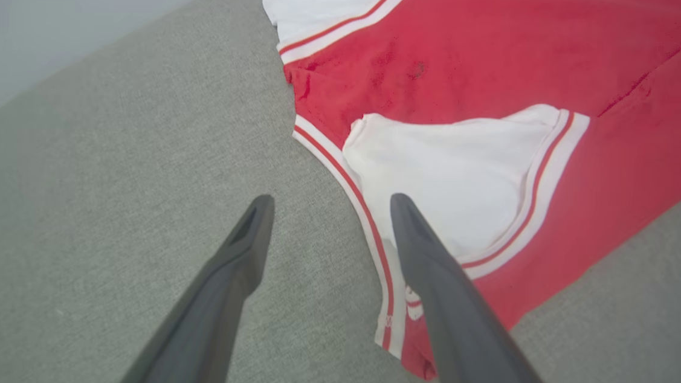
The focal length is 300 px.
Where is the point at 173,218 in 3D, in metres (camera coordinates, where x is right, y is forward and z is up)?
(-0.115, 0.205, -0.018)

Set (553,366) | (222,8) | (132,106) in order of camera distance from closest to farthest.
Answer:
(553,366) → (132,106) → (222,8)

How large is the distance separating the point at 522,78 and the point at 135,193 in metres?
0.298

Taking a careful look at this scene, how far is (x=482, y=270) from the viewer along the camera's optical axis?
15.3cm

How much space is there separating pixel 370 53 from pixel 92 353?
28.2 cm

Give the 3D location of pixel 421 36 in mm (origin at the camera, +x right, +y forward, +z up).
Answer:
(66, 234, 126)

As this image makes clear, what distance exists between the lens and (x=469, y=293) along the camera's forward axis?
0.217ft

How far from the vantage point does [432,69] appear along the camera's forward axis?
0.220m

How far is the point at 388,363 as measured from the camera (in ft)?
0.544

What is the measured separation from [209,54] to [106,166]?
0.422 feet

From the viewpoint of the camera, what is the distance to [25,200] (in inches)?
9.23

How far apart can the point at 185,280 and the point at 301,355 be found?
0.285ft

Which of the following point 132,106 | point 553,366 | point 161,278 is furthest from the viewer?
point 132,106

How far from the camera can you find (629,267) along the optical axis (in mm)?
172

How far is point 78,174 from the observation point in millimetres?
234

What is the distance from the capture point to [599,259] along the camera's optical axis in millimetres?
171

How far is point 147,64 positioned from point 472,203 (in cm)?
30.8

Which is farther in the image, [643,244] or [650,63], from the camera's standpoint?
[650,63]

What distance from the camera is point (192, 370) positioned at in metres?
0.058

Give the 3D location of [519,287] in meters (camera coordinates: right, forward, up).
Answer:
(0.099, 0.161, -0.053)

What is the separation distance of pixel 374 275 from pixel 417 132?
9.2cm
